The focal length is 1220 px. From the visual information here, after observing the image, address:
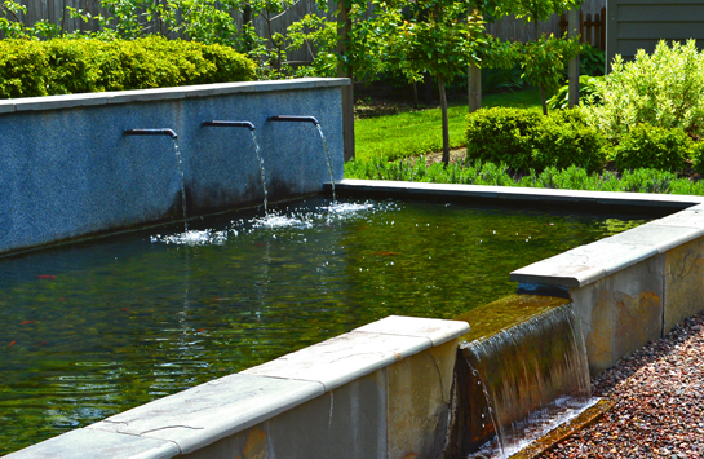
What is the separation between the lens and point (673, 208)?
25.3 ft

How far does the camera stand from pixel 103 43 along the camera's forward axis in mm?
8145

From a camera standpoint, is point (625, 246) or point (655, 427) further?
point (625, 246)

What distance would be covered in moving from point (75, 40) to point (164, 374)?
13.4 ft

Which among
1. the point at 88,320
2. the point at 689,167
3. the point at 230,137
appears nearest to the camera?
the point at 88,320

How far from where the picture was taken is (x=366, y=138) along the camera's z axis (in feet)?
49.8

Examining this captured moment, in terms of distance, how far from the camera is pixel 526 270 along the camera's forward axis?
530cm

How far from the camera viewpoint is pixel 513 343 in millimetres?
4709

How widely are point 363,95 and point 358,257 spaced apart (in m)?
14.0

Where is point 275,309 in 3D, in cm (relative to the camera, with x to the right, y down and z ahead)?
(-34, 37, 561)

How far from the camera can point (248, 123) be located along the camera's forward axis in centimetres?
844

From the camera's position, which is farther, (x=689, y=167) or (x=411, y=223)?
(x=689, y=167)

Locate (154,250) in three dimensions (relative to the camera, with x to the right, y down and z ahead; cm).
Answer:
(-113, 12, 716)

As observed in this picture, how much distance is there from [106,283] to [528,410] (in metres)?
2.48

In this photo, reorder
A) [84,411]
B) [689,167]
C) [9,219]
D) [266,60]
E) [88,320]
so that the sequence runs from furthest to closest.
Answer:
[266,60]
[689,167]
[9,219]
[88,320]
[84,411]

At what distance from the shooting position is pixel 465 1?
1125 centimetres

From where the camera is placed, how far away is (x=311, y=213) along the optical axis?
27.7ft

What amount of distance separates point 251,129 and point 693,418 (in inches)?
181

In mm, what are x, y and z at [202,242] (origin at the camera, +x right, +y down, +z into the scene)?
(-891, 79, 7411)

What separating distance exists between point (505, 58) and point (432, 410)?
7669 mm

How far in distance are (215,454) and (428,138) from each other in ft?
37.8

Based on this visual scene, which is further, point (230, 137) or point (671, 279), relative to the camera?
point (230, 137)

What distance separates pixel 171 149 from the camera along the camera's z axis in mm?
8054
